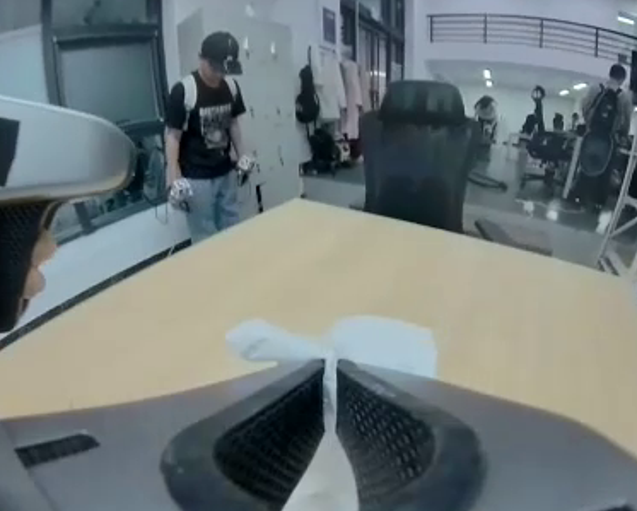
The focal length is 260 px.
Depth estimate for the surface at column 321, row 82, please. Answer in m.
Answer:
The depth is 2.436 m.
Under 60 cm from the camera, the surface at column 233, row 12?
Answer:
No.
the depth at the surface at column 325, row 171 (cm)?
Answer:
Around 305.9 cm.
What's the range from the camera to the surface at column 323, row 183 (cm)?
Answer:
It's roughly 280.1 cm from the lens.
